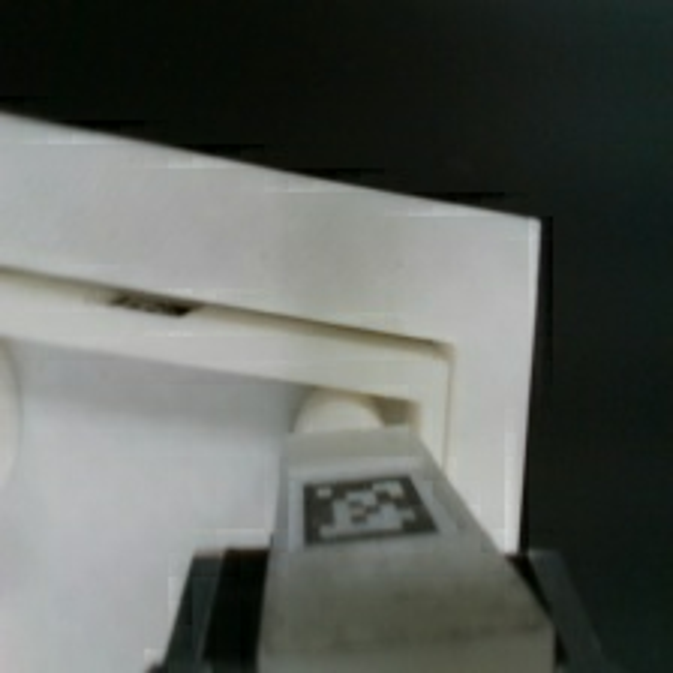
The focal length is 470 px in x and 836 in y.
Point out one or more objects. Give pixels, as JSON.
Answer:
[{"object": "held leg", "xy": [377, 542]}]

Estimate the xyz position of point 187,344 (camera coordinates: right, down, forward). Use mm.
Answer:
(-39, 2, 120)

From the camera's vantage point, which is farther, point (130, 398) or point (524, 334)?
point (130, 398)

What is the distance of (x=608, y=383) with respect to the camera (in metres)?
0.15

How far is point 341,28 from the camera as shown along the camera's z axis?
0.469ft

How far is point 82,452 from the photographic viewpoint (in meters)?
0.15

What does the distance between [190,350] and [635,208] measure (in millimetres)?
136

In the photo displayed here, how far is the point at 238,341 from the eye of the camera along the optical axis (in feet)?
0.39

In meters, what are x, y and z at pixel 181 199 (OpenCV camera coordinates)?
(-0.039, -0.018, 0.117)

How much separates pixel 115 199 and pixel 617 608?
0.547 feet

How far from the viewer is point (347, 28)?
0.470 ft

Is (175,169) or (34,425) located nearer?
(175,169)

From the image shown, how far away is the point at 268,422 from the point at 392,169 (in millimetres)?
58

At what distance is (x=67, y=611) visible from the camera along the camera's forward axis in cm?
14.9

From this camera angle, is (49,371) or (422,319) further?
(49,371)

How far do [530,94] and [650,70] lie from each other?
3.8cm

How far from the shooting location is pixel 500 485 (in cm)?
12.4

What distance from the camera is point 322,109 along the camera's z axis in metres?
0.14
